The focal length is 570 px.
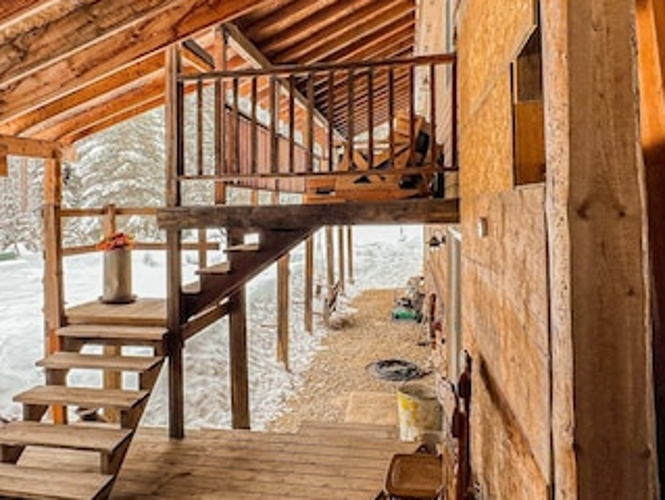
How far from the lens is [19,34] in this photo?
3.62 meters

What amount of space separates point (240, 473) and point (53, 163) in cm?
427

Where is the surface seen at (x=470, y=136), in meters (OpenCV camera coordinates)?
(0.76, -0.65, 3.21)

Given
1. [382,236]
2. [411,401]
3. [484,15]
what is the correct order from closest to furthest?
[484,15] < [411,401] < [382,236]

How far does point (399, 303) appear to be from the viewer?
13.7 m

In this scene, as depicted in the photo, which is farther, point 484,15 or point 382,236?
point 382,236

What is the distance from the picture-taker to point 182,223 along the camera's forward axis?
4403mm

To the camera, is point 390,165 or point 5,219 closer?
point 390,165

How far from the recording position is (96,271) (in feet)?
60.9

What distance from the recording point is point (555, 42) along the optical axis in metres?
1.39

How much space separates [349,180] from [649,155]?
3407 millimetres

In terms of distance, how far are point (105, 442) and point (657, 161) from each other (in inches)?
132

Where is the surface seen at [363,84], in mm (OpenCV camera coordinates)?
(531, -3013, 10095)

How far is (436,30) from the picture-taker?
24.5 feet

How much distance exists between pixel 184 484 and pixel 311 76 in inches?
119

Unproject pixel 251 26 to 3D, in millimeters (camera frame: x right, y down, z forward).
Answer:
(-922, -2520, 6137)

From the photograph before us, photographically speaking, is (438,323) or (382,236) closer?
(438,323)

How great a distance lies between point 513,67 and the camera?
6.01ft

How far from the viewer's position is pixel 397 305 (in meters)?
13.7

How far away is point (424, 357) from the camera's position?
1012 centimetres

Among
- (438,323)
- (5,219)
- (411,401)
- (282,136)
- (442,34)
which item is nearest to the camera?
(411,401)

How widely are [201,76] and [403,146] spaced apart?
5.67ft

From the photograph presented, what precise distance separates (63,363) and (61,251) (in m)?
0.99
